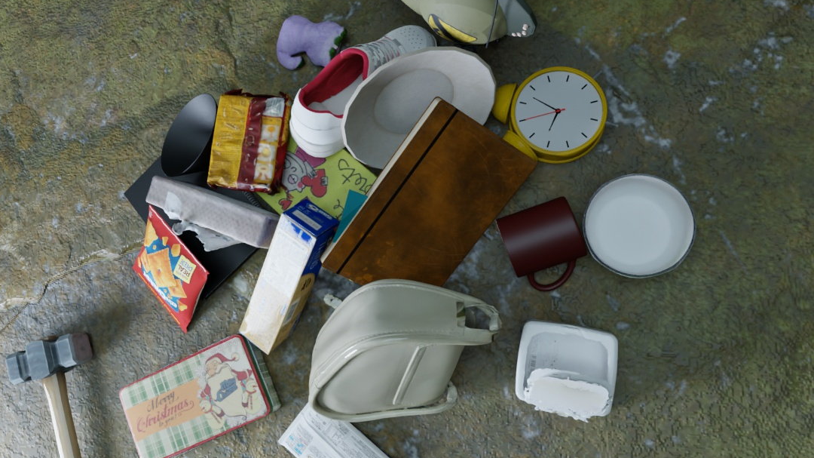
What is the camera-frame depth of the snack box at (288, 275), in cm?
85.7
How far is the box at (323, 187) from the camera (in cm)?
89.6
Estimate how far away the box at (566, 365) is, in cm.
75.5
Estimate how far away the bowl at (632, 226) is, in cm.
78.3
